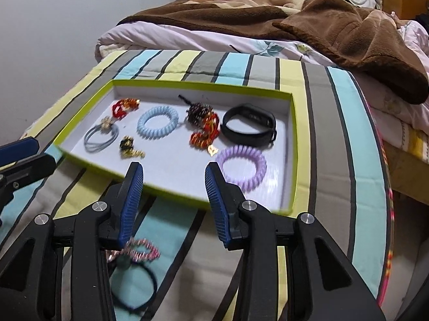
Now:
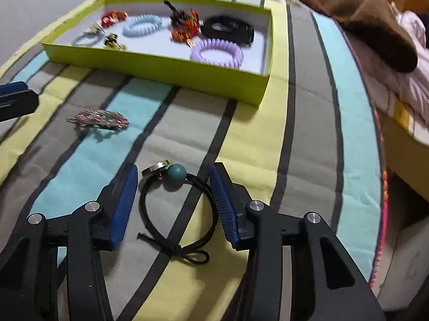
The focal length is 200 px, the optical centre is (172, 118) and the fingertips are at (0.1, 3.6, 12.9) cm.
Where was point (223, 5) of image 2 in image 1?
[241, 91]
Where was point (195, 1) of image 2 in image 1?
[211, 88]
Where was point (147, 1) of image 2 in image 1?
[160, 86]
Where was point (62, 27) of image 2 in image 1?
[72, 120]
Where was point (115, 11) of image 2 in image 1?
[126, 99]
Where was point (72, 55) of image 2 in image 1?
[89, 164]
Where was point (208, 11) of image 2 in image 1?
[226, 101]
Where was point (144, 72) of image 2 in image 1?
[167, 195]
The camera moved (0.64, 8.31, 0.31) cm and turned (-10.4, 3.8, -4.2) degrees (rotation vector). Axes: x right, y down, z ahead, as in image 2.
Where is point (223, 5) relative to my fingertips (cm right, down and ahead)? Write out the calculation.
In image 1: (241, 91)
Lens distortion: too large to triangulate
Estimated depth ≈ 23.3 cm
Right of the camera ≈ 7.0 cm
Down from the camera ≈ -15.5 cm
Offset = (right, down, depth) − fingertips = (7.0, -15.5, 23.3) − (0.1, 3.6, 12.9) = (6.9, -19.1, 10.4) cm
Between the fingers? no
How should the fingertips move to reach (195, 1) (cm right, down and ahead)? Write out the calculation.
In image 1: (211, 88)
Lens distortion: too large to triangulate
Estimated depth ≈ 24.6 cm
Right of the camera ≈ 3.3 cm
Down from the camera ≈ -16.5 cm
Offset = (right, down, depth) − fingertips = (3.3, -16.5, 24.6) − (0.1, 3.6, 12.9) = (3.2, -20.1, 11.7) cm
Between the fingers? no
